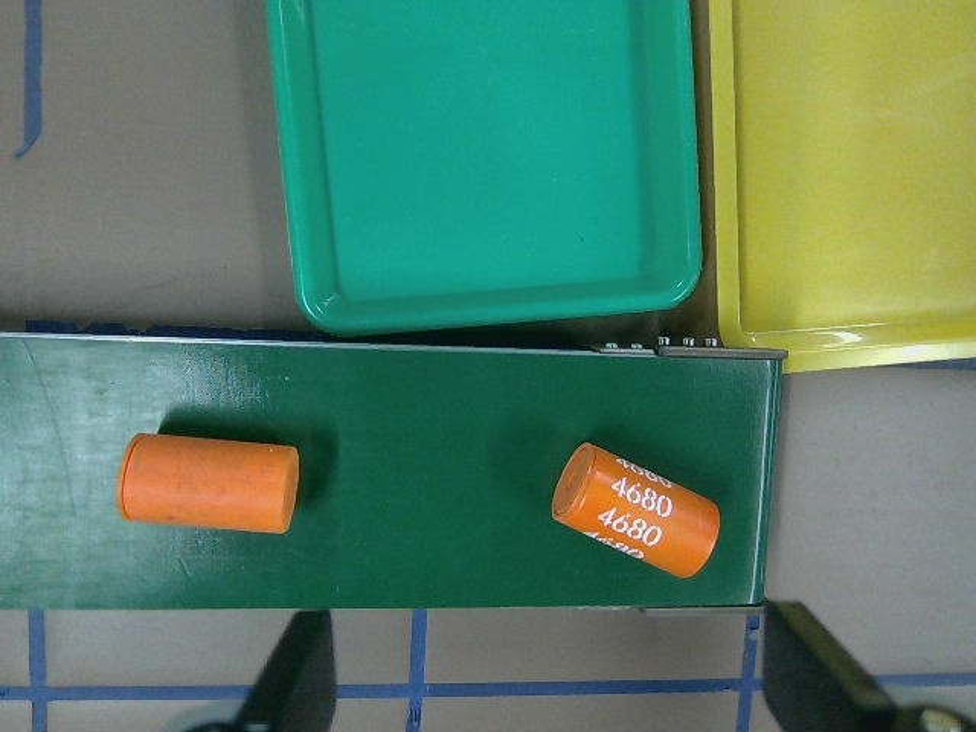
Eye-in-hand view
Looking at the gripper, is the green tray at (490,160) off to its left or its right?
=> Left.
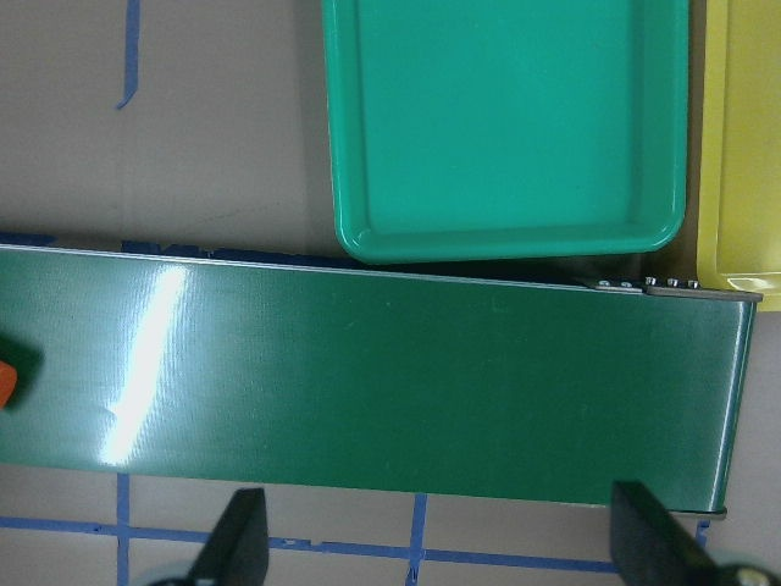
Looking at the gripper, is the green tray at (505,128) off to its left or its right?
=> Right.
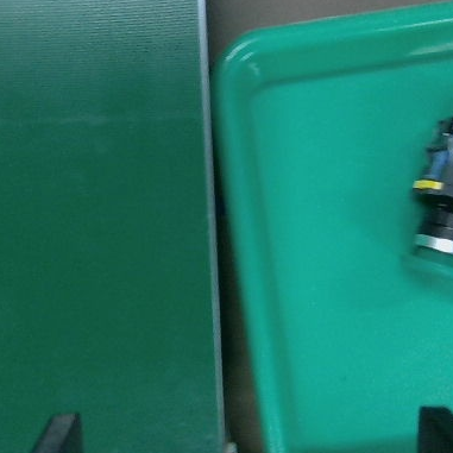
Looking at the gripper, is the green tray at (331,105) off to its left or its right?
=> Right.
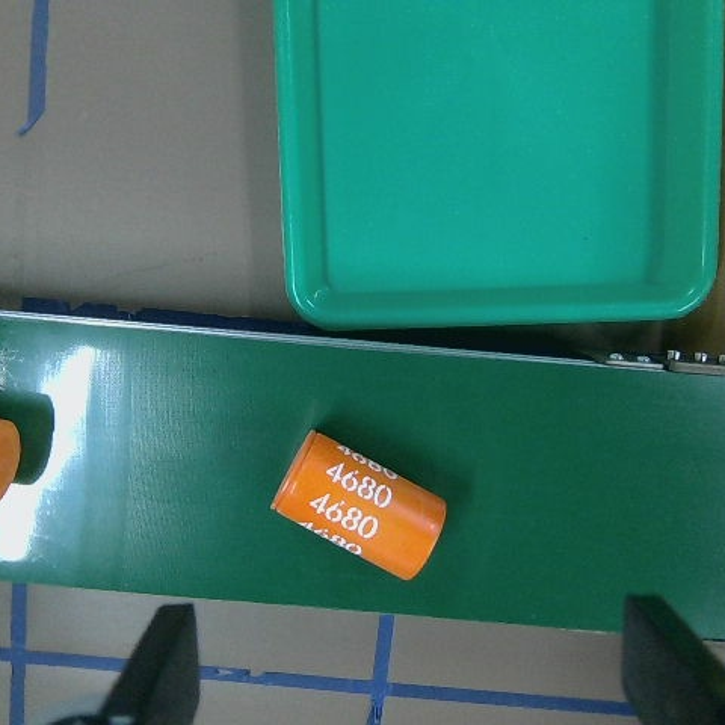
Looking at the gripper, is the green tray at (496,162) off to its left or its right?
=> Right.
